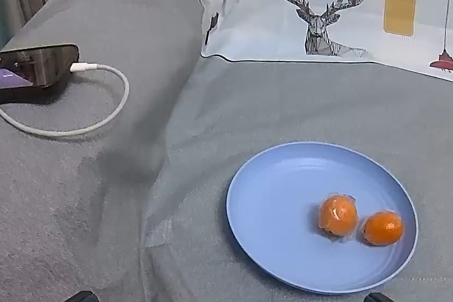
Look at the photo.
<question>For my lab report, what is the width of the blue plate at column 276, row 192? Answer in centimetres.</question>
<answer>That'd be about 19.8 centimetres.</answer>
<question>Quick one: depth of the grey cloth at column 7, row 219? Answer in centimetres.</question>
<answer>Approximately 22.9 centimetres.</answer>
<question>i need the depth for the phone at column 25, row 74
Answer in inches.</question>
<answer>Estimated at 11.5 inches.</answer>
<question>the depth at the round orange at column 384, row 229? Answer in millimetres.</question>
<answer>That's 375 millimetres.</answer>
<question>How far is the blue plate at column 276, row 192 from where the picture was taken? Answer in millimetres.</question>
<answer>That's 430 millimetres.</answer>
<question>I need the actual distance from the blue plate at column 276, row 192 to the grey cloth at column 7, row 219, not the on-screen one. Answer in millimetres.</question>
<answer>Just about 279 millimetres.</answer>
